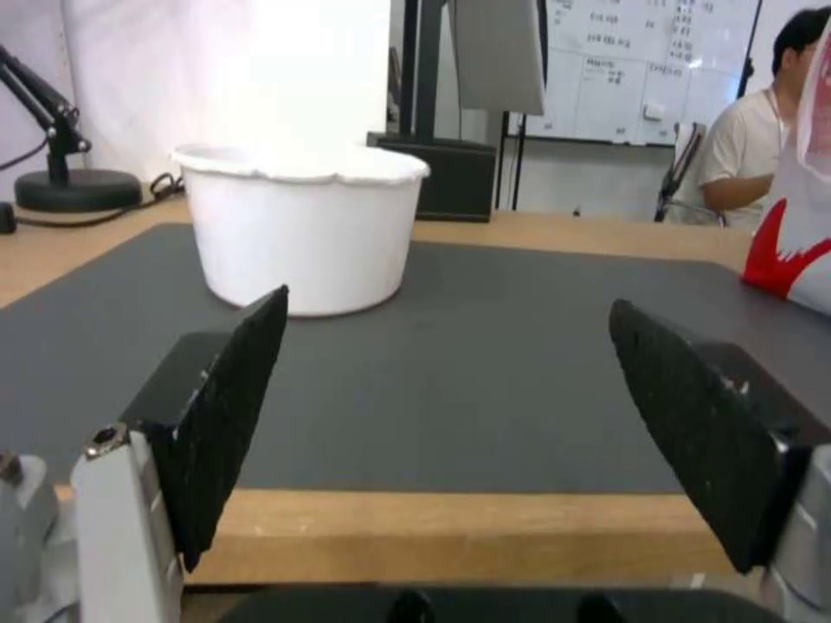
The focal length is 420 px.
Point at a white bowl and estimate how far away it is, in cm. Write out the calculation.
Pixel: (318, 223)
Edges: (194, 229), (410, 232)
Size in pixels = sqrt((410 - 194)**2 + (232 - 229)**2) = 216 px
Real size ~ 18.5 cm
Depth = focal length * real size / size in pixels = 420 * 18.5 / 216 = 36.0 cm
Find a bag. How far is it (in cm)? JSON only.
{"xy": [789, 260], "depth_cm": 48.1}
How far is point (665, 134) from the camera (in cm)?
286.9
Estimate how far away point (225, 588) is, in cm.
19.7
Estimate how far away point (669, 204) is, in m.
2.11
